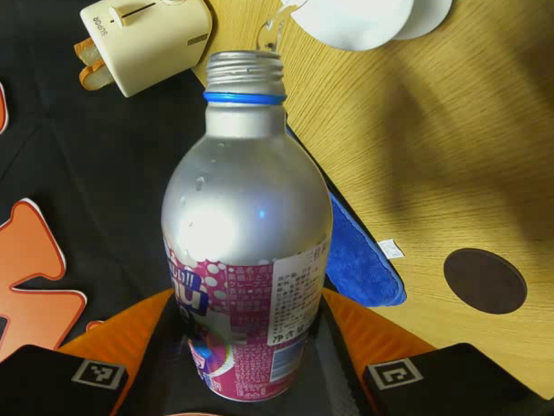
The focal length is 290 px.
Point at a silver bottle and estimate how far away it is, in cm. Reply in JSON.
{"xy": [248, 205], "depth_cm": 8.1}
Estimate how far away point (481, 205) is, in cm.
14.6
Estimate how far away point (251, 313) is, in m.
0.088
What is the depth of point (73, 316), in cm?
34.7
